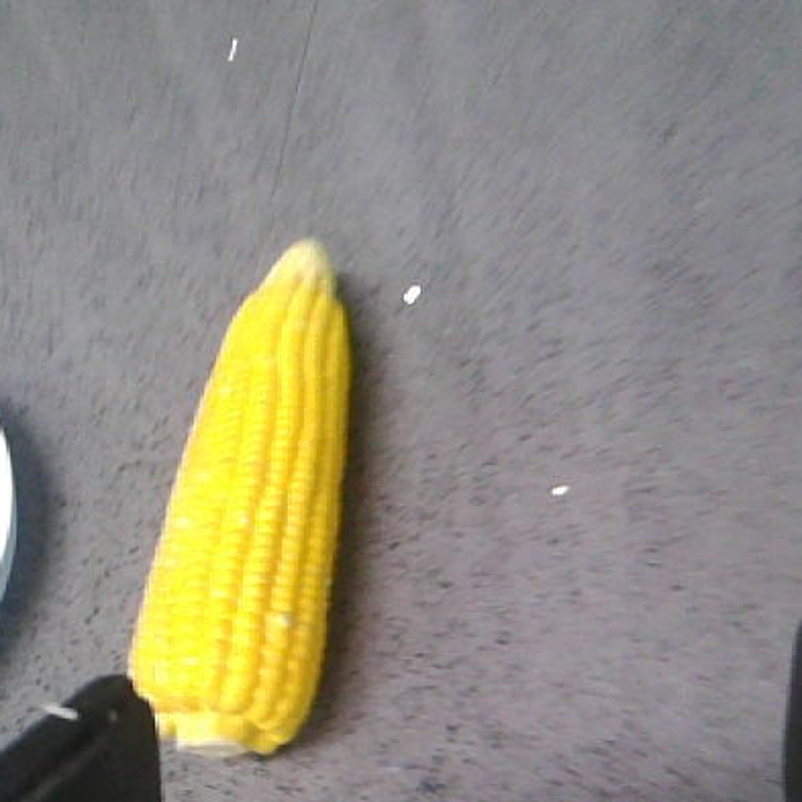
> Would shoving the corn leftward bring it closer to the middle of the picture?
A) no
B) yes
A
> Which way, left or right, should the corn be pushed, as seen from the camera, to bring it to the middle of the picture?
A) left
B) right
B
